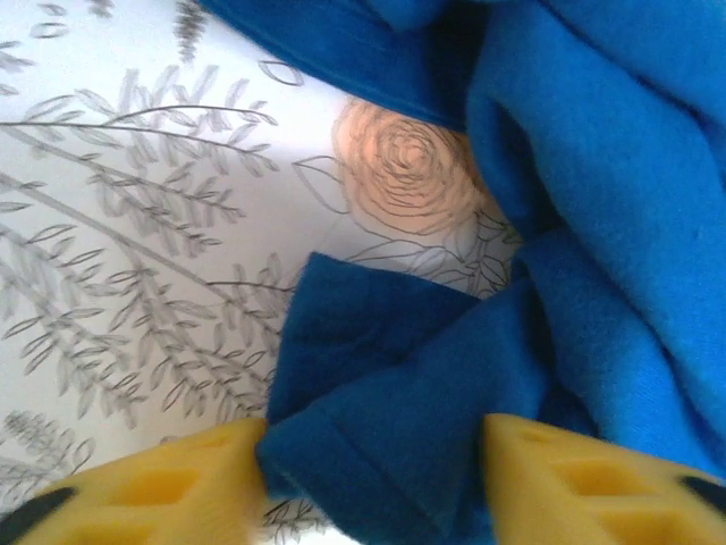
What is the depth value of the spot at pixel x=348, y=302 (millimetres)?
98mm
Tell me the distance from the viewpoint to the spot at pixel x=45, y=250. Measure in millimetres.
88mm
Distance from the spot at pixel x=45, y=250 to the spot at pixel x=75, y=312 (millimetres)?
14mm
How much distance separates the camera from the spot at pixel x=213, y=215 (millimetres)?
95mm
